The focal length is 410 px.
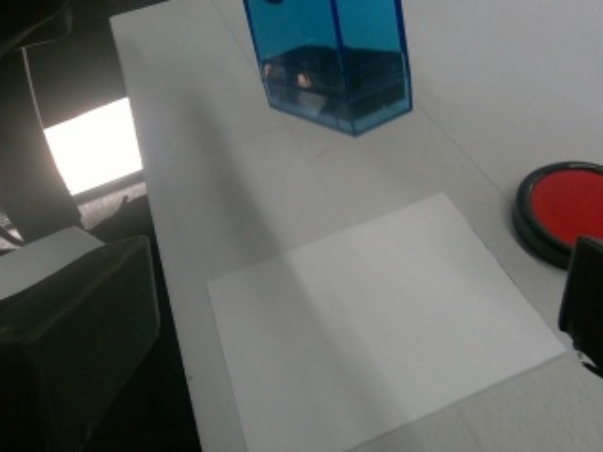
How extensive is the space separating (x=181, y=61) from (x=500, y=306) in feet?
1.062

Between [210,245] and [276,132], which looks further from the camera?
[276,132]

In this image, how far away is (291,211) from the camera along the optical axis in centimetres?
25.1

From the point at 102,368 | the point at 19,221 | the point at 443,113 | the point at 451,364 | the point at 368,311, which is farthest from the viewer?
the point at 19,221

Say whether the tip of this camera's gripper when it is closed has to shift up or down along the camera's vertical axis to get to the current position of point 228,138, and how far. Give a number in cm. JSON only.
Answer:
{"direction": "up", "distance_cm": 7.0}

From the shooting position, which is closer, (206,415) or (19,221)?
(206,415)

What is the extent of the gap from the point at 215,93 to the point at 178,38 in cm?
10.2

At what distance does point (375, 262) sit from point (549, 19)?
279 millimetres

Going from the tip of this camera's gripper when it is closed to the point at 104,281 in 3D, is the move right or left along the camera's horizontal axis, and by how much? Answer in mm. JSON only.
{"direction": "left", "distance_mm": 45}

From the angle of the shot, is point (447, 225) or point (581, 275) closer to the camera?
point (581, 275)

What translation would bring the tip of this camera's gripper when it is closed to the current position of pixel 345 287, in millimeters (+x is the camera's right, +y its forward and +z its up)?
(10, 104, -26)

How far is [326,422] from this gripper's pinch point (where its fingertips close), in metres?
0.104

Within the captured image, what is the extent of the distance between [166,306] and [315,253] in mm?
87

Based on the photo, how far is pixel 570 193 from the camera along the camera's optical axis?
0.216 metres

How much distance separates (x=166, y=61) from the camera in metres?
0.371

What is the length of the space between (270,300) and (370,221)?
2.89 inches

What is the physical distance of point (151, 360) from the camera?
208 millimetres

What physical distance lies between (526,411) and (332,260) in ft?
0.375

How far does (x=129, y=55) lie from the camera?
15.13 inches

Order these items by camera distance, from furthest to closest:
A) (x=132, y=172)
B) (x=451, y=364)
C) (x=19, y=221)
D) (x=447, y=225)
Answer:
1. (x=132, y=172)
2. (x=19, y=221)
3. (x=447, y=225)
4. (x=451, y=364)

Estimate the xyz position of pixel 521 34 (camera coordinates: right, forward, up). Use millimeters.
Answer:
(180, 325, 157)

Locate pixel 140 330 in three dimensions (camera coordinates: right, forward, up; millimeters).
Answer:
(-30, 79, -20)

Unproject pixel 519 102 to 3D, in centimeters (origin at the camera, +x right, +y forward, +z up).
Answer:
(15.3, 28.0, 8.7)

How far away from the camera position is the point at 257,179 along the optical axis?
10.66 inches

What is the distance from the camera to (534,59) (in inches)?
12.01

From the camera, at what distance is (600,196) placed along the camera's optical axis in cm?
21.2

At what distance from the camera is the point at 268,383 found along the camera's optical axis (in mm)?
193
